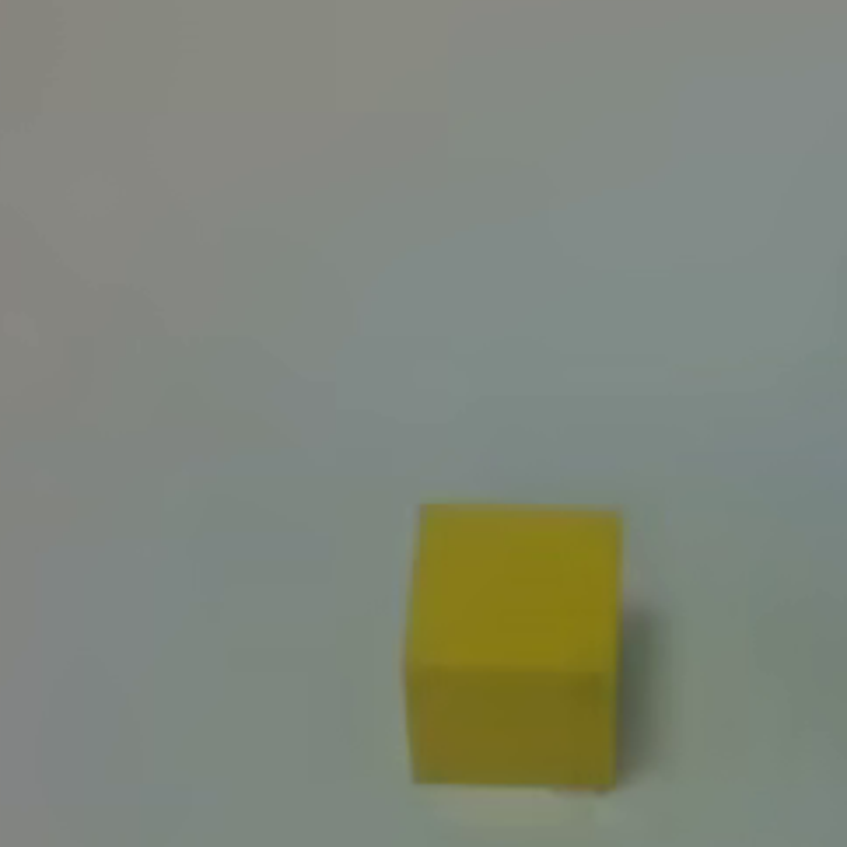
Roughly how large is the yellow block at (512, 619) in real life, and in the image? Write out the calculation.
Physical size ~ 5.5 cm
Endpoints: (512, 505), (512, 785)
Size in pixels = 785 - 505 = 280 px
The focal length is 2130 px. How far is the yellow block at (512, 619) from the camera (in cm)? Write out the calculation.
Depth = focal length * physical size / size in pixels = 2130 * 5.5 / 280 = 41.8 cm
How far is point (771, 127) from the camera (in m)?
0.55
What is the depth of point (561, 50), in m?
0.56
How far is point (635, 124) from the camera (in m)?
0.55
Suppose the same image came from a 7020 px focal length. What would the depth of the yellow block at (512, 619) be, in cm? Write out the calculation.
Depth = focal length * physical size / size in pixels = 7020 * 5.5 / 280 = 137.9 cm
